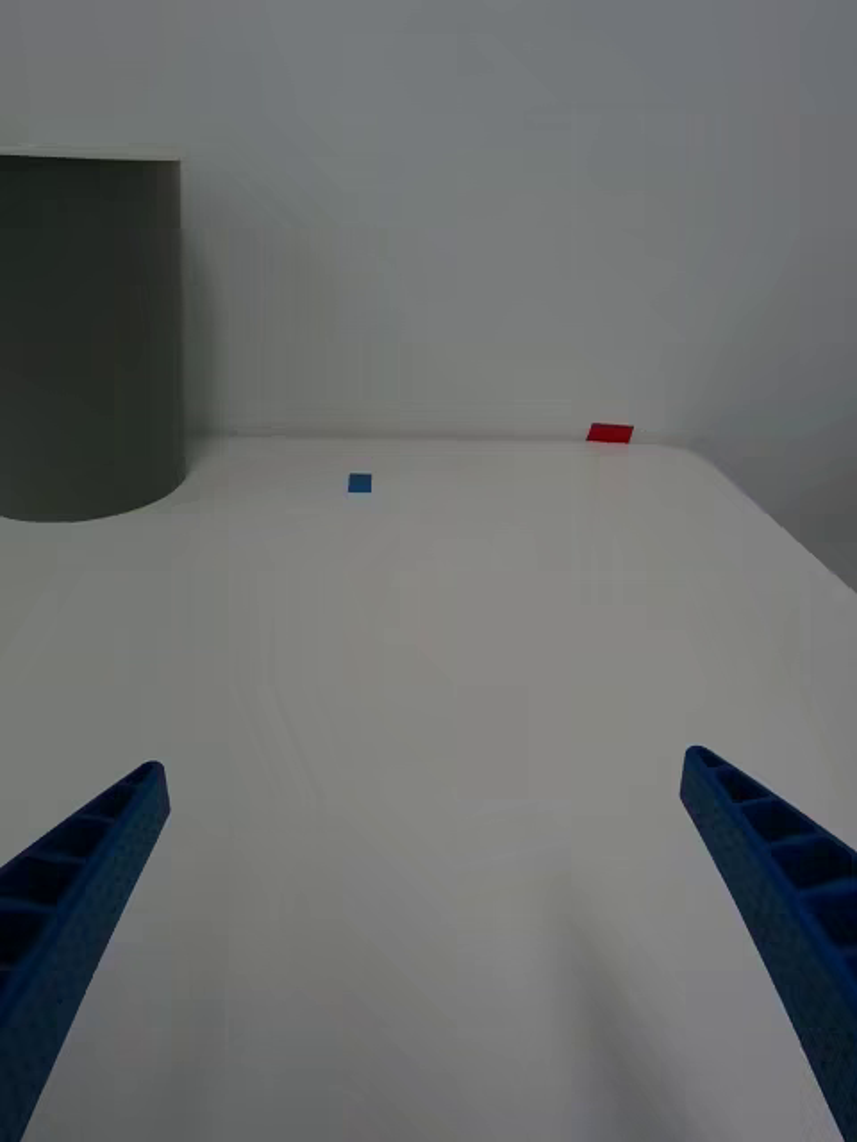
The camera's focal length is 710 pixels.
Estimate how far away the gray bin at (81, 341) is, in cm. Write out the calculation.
Real span ≈ 23.3 cm
Edges: (93, 159), (93, 518)
Span in the image = 518 − 159 = 359 px
Distance from the camera = focal length × real span / span in the image = 710 × 23.3 / 359 = 46.1 cm
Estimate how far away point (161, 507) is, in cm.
53.8
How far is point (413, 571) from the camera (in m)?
0.463
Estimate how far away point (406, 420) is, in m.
0.666
